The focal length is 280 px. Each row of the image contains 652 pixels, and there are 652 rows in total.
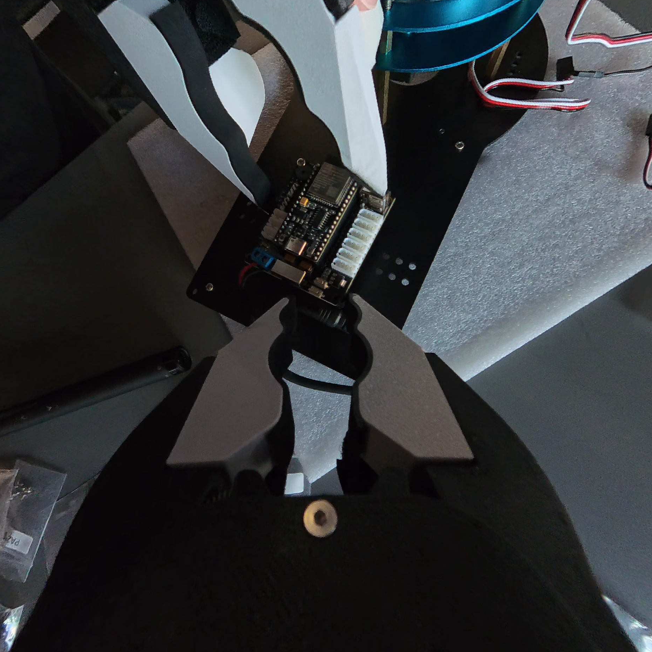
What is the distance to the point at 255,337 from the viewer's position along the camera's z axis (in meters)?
0.102

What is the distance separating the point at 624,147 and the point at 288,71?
22.1 centimetres

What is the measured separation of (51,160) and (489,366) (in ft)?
1.196

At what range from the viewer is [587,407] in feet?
0.482

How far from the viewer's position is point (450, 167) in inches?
6.61

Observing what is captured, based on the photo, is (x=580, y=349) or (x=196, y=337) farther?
(x=196, y=337)

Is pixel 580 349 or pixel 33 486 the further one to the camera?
pixel 33 486

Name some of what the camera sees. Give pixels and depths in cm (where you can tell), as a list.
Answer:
- black barrel plug [324,318]: 15.1 cm
- white foam sheet [535,221]: 16.1 cm
- blue metal ring [459,31]

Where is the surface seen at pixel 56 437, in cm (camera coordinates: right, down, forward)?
(-18.0, 7.4, 18.9)

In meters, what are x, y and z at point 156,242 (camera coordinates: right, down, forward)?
(-0.123, -0.061, 0.203)

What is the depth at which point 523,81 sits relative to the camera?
165 mm

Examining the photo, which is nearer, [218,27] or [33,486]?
[218,27]

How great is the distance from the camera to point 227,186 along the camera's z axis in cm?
19.8

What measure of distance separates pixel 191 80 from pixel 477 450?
0.532 feet

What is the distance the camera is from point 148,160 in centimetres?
21.4

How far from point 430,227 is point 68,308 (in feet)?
0.837

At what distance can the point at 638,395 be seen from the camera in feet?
0.473

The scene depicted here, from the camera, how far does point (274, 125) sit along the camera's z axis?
19.9 cm
